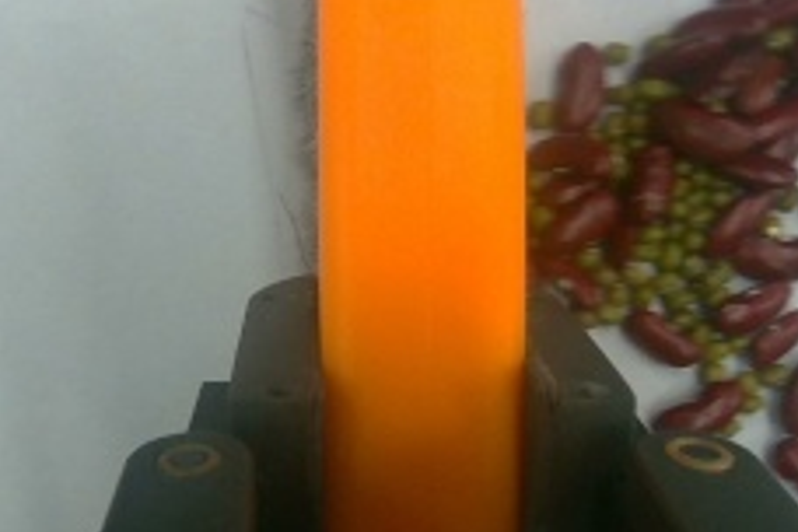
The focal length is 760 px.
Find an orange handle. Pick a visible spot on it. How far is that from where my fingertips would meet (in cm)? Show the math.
Where the fingertips would meet: pixel (402, 394), depth ~ 11.2 cm
Orange handle: pixel (421, 138), depth ~ 7.1 cm
Ahead = object depth - fingertip depth = 7.1 - 11.2 = -4.1 cm
Right of the fingertips ~ -0.1 cm
Down from the fingertips ~ -2.6 cm
Straight-line distance = sqrt(ahead**2 + right**2 + down**2) = sqrt((-4.1)**2 + (-0.1)**2 + (-2.6)**2) = 4.9 cm
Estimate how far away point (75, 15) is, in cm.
14.8
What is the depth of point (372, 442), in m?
0.073
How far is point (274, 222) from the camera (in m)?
0.148
